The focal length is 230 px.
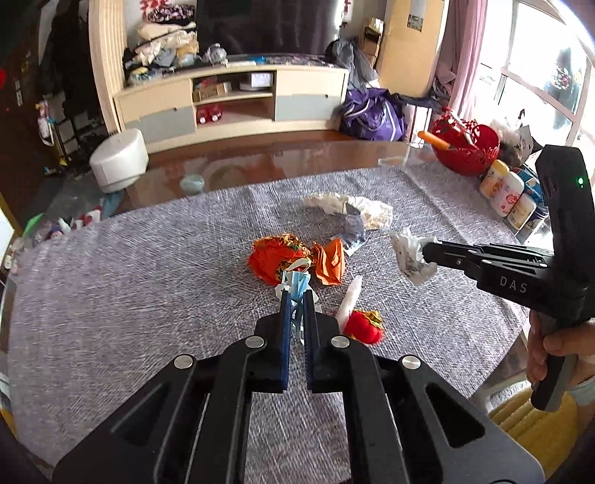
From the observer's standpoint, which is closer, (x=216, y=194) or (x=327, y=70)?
(x=216, y=194)

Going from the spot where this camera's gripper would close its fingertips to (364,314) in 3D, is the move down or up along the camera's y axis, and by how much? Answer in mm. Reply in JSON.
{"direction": "down", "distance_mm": 33}

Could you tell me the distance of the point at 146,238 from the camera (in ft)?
0.87

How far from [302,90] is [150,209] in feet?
4.26

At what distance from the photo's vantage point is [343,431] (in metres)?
0.14

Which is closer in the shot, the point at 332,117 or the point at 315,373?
the point at 315,373

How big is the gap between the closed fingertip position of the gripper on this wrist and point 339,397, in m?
0.12

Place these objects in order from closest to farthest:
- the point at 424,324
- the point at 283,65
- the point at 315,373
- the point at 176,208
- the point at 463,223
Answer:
the point at 315,373
the point at 424,324
the point at 176,208
the point at 463,223
the point at 283,65

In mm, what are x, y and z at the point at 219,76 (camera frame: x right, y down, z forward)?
(-491, -1023, 1105)

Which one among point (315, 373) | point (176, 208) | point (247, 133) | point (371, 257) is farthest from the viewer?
point (247, 133)

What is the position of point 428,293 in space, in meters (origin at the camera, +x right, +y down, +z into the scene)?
(0.161, 0.066, 0.245)

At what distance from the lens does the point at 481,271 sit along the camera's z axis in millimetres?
104

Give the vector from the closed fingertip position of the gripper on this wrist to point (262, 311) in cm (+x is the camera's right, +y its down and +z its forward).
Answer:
(-3.6, 3.7, 9.0)

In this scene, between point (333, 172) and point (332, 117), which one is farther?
point (332, 117)

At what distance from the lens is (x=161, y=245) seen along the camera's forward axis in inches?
10.26

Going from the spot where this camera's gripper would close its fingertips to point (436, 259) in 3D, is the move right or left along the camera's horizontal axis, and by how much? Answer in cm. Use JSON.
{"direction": "right", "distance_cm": 11.4}

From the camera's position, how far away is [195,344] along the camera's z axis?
0.19 metres

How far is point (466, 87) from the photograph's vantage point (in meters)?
1.07

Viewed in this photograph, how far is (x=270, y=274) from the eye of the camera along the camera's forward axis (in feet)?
0.75

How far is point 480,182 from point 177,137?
150.8cm

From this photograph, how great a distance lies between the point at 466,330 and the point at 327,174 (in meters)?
0.33

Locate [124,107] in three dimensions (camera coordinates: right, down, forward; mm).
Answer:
(-1008, -767, 870)

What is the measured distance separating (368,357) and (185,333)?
7.68 inches

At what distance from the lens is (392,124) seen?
1372mm

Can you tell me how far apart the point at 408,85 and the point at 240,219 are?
1875 millimetres

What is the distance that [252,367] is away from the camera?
0.07 metres

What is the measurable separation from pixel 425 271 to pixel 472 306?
0.533 ft
